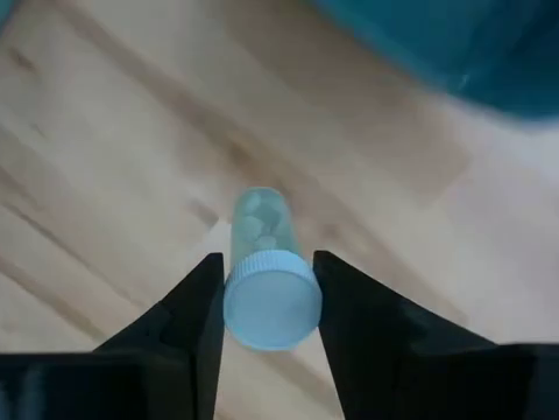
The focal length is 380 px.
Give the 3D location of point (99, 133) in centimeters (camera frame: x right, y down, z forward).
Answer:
(-11.2, -4.8, 22.5)

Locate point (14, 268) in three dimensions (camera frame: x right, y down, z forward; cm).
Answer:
(-18.4, 4.1, 24.4)

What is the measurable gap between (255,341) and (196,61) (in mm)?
176

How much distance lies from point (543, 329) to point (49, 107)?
1.158ft

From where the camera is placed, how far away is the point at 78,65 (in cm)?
21.4

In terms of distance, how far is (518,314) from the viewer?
10.58 inches

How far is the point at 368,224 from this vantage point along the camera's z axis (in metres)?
0.248

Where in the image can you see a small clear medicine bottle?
(261,229)

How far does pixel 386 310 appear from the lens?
0.075 meters

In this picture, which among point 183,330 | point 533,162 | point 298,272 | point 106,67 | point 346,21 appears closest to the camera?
point 183,330

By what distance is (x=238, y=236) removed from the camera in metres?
0.125

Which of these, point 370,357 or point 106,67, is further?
point 106,67

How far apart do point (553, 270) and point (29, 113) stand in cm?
34.8

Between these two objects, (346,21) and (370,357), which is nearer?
(370,357)

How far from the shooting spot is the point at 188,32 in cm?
21.4

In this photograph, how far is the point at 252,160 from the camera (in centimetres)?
23.4

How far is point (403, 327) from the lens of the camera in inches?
2.71
